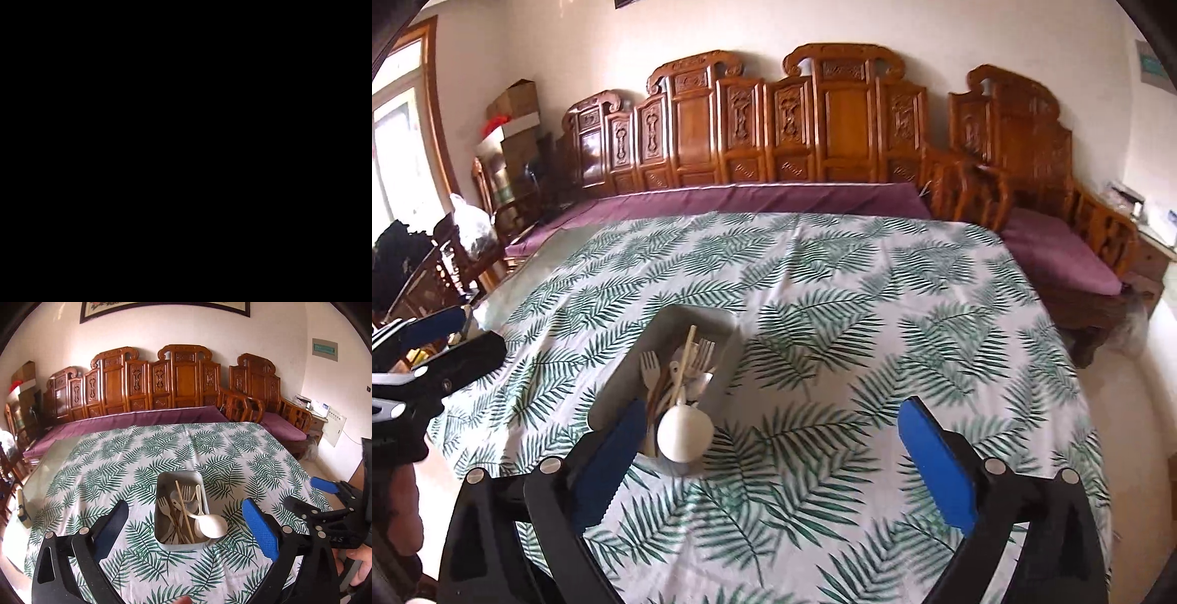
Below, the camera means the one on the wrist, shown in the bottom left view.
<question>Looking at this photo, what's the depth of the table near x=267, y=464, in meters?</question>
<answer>0.514 m from the camera.</answer>
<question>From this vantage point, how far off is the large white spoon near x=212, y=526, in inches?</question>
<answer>I'd estimate 10.3 in.</answer>
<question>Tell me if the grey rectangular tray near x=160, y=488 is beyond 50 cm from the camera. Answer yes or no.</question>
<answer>no</answer>
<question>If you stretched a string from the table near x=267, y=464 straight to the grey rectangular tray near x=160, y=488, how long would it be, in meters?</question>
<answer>approx 0.425 m</answer>
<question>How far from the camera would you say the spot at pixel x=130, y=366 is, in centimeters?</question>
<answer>Its depth is about 106.6 cm.</answer>
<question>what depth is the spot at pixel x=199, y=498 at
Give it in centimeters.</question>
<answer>It's about 37.6 cm away.</answer>
